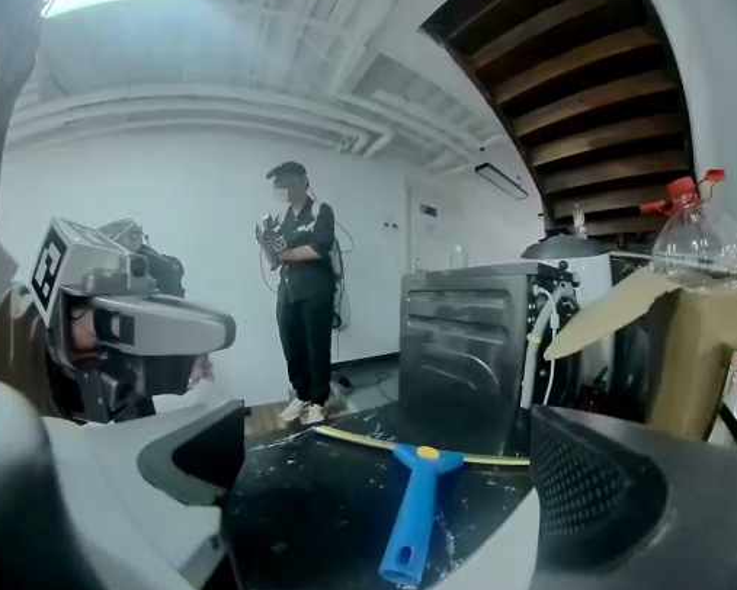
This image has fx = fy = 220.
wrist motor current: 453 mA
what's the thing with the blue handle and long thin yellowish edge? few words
a squeegee

I want to know how far the metal appliance at x=470, y=352 is from the person at x=295, y=294. In m, please. Leave out the unit.
1.02

Tell me how far into the scene the person at x=295, y=294 sits, measured from the camera. In m, please. Leave out the unit.
1.29

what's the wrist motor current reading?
The wrist motor current is 453 mA.

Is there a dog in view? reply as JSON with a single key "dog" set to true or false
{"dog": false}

Estimate the distance from the camera to the metal appliance at x=470, y=352. In m, please. Leave out the unit.
0.59

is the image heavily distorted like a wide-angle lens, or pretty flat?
wide-angle distortion

